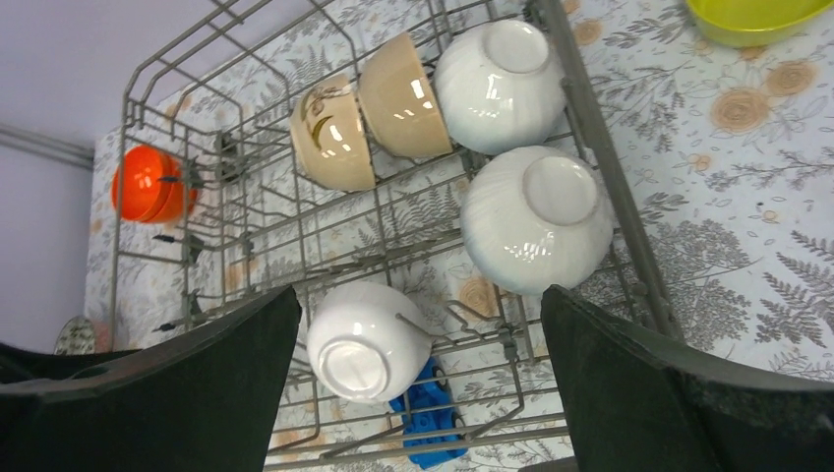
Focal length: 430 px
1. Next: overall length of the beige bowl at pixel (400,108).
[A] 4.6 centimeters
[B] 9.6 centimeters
B
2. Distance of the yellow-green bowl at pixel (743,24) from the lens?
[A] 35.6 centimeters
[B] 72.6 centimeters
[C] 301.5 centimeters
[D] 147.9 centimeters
A
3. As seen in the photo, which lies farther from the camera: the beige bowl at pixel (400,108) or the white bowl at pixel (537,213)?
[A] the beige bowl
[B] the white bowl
A
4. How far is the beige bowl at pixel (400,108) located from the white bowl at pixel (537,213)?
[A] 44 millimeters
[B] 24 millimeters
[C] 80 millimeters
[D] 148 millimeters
D
